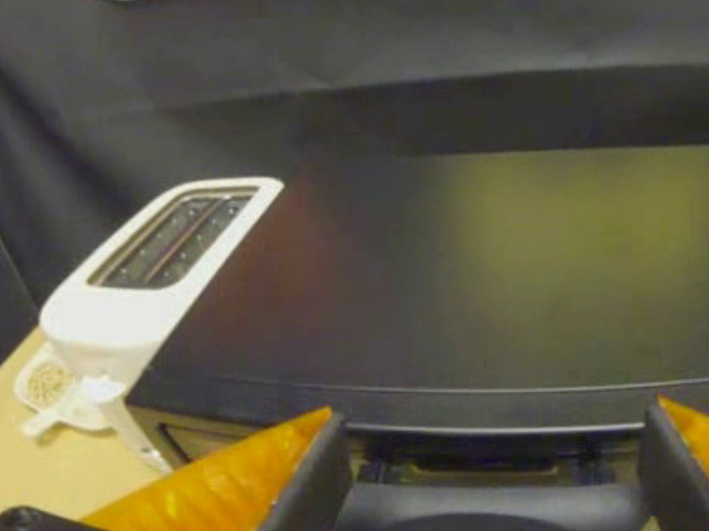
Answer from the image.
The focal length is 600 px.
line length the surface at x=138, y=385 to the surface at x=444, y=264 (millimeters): 139
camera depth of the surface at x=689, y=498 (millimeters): 97
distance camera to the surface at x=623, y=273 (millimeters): 220
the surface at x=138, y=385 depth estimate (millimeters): 222
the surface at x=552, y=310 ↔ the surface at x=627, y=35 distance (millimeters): 456
